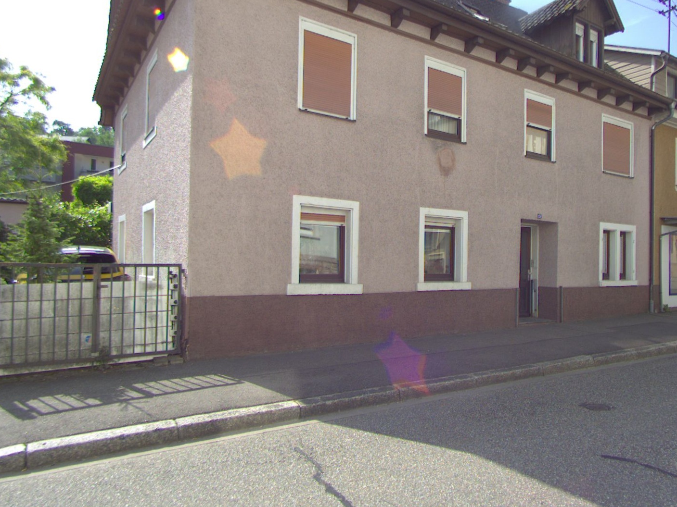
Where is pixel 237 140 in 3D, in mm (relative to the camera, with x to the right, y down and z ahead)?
(-1439, -1556, 6727)

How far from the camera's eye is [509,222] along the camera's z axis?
986 centimetres

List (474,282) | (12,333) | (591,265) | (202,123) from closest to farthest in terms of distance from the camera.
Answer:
(12,333)
(202,123)
(474,282)
(591,265)

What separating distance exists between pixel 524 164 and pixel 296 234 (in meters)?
5.41

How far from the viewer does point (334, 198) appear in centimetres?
759

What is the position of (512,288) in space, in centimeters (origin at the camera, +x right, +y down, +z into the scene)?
(365, 71, 992)

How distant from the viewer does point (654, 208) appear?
43.2ft

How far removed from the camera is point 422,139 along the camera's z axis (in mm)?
8572

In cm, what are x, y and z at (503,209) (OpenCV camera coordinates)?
(339, -88, 975)

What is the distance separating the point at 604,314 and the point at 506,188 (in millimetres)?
4398

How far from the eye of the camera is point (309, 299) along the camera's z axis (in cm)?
740

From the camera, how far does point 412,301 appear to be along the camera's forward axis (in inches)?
333

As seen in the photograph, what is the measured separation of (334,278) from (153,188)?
133 inches

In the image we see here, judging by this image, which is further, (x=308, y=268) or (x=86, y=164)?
(x=86, y=164)

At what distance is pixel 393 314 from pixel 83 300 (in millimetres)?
4801

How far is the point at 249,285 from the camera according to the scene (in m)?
6.86

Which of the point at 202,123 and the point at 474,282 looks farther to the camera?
the point at 474,282

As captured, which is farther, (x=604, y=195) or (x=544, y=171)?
(x=604, y=195)

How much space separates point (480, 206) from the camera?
940 centimetres

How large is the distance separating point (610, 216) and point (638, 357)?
17.2 ft

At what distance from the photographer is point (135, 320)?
6315mm

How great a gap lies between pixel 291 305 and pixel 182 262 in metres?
1.75

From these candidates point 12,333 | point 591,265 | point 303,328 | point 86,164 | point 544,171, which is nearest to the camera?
point 12,333
